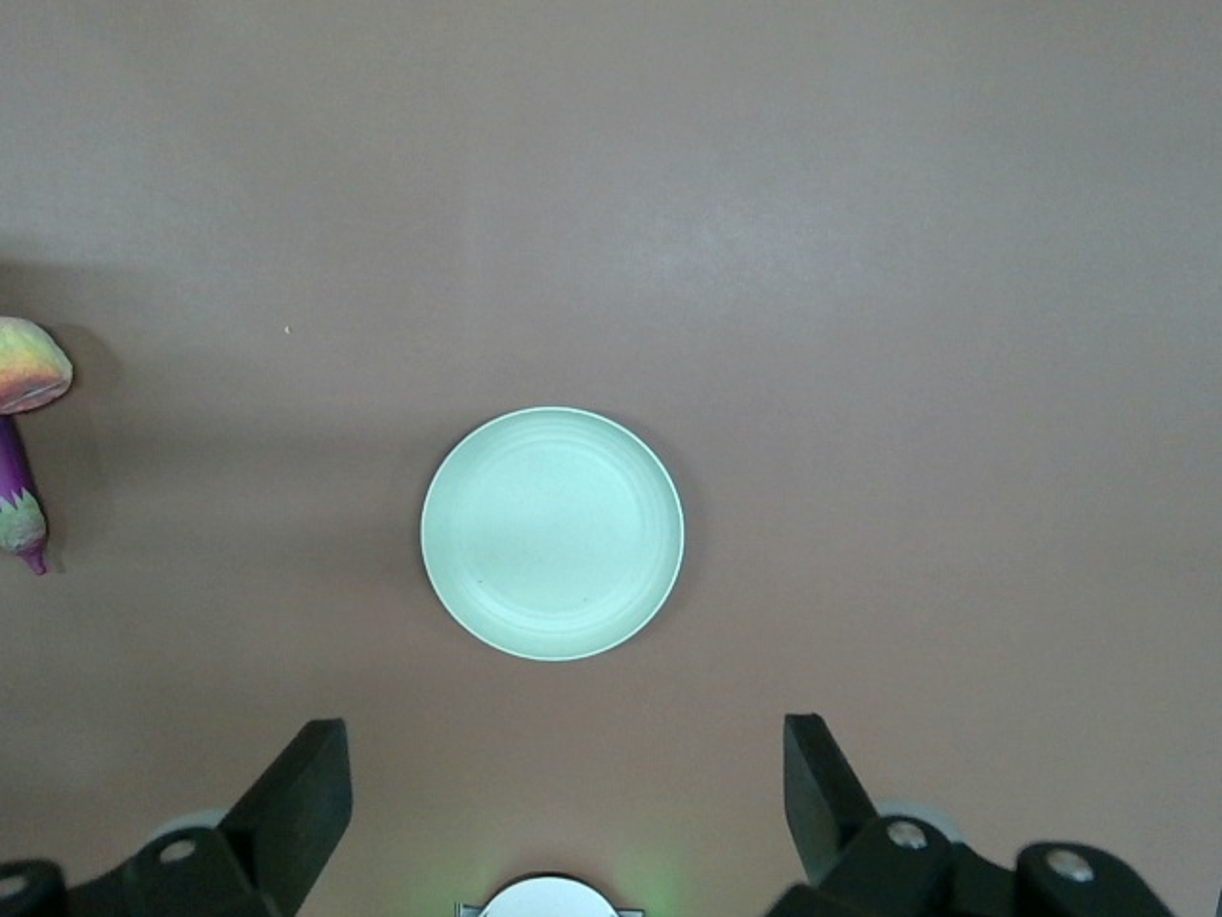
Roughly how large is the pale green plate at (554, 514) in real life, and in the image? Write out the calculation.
Real size ~ 22.3 cm
Edge pixels: (422, 533), (682, 533)
Size in the image = 682 - 422 = 260 px
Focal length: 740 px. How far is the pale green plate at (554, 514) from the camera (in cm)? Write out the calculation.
Depth = focal length * real size / size in the image = 740 * 22.3 / 260 = 63.5 cm
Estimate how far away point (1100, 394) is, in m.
0.64
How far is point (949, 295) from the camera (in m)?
0.62
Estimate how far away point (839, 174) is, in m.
0.60
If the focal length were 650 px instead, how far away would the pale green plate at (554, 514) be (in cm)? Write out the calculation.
Depth = focal length * real size / size in the image = 650 * 22.3 / 260 = 55.8 cm
